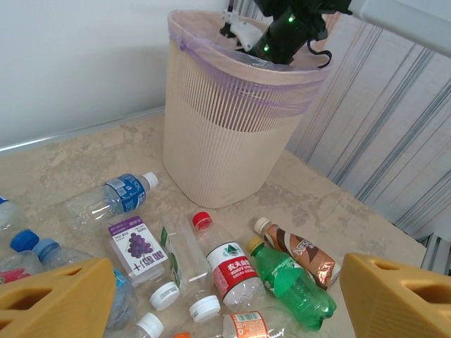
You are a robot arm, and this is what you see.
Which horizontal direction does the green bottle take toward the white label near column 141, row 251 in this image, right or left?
left
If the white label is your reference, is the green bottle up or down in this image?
down
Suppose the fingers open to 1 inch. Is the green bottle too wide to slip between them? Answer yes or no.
yes
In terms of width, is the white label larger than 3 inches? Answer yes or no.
no
